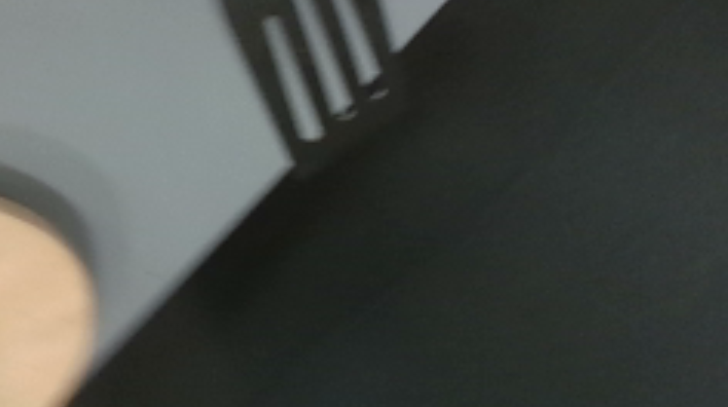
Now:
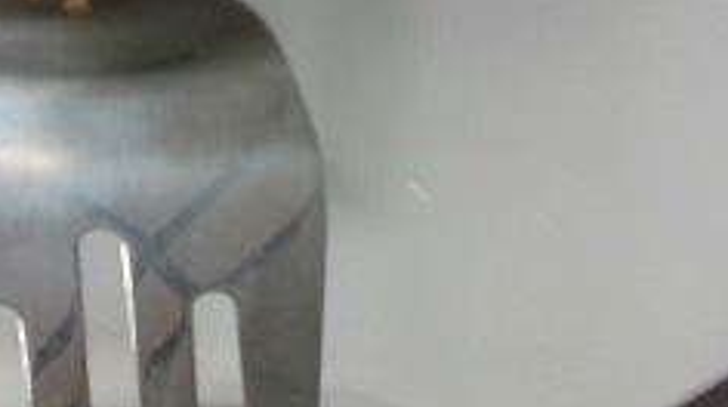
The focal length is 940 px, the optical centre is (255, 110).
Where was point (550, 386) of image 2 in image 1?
[206, 115]
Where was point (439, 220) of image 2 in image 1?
out of view
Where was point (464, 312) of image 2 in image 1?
[112, 29]
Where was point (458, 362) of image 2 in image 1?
[118, 88]
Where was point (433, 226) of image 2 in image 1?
out of view
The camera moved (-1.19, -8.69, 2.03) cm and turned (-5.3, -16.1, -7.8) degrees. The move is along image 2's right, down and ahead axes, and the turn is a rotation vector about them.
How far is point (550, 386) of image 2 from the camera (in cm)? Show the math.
In image 1: (206, 115)
Lens distortion: small
Corrected for the turn = (206, 115) rotated by (5.3, 16.1, 7.8) degrees = (480, 38)
Parallax in y = 38 − 386 = -348 px
Pixels from centre = 38 − 110 = -72 px
Depth = (focal length × move down − pixels from centre × move ahead) / parallax = (940 × (-8.69) − (-72) × 2.03) / (-348) = (-8168.6 − (-146.16)) / (-348) = -8022.44 / (-348) = 23.1 cm
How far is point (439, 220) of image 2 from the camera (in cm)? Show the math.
In image 1: out of view, so can't triangulate
Depth ≈ 19.2 cm
